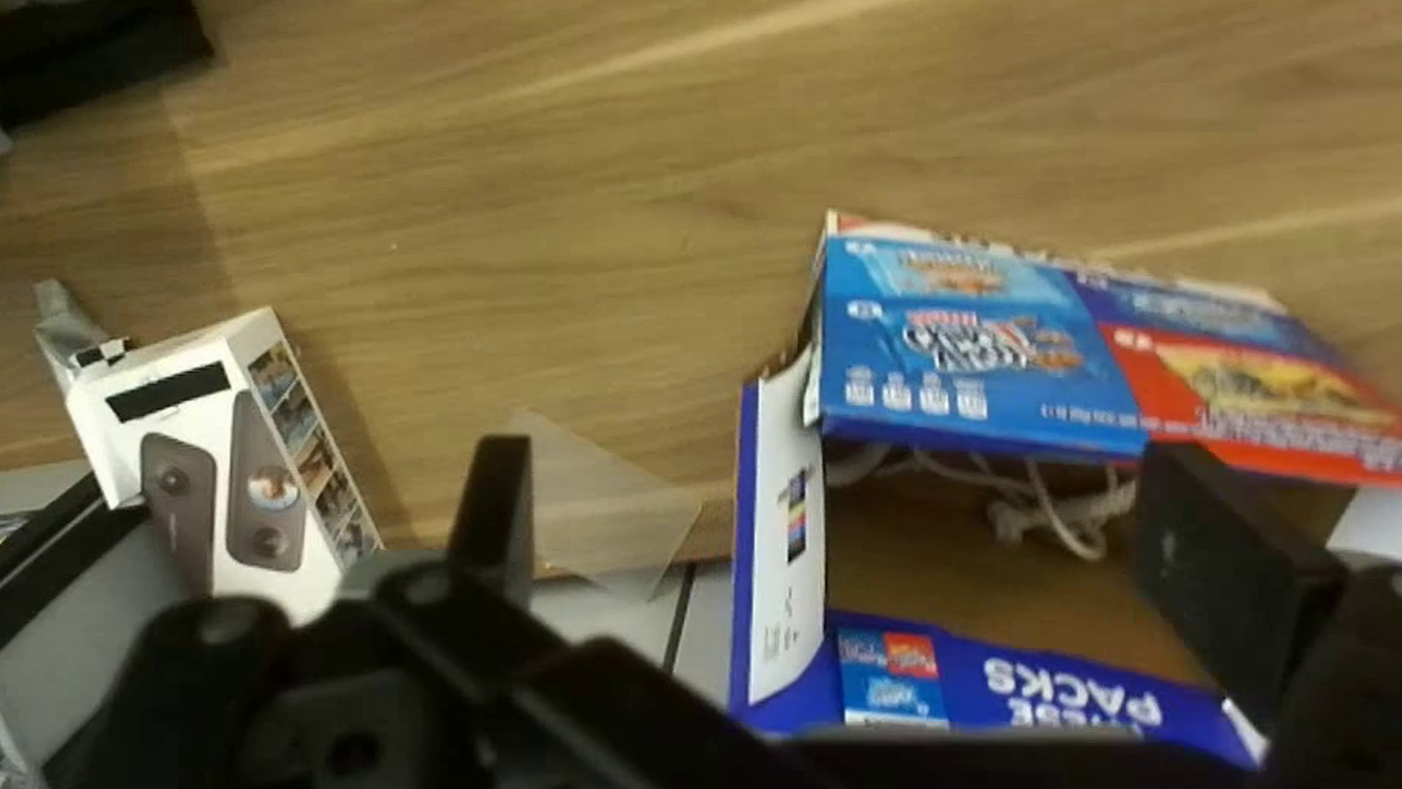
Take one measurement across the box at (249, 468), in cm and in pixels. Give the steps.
Real size ≈ 12.3 cm
Opposite edges: (154, 514), (330, 430)
Size in pixels = √((330 − 154)² + (514 − 430)²) = 195 px
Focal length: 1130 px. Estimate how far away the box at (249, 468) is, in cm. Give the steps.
Distance from the camera = focal length × real size / size in pixels = 1130 × 12.3 / 195 = 71.3 cm
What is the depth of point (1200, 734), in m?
0.502
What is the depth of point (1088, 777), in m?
0.091
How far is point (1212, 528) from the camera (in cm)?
14.0
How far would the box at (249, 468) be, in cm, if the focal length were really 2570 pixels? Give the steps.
Distance from the camera = focal length × real size / size in pixels = 2570 × 12.3 / 195 = 162.1 cm
